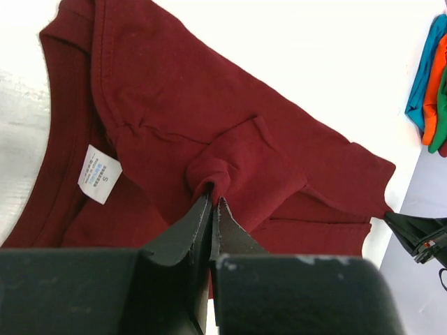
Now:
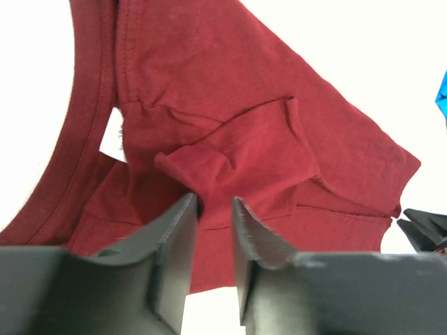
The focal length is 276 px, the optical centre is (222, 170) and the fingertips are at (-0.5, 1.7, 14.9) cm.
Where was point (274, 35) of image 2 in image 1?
[235, 65]
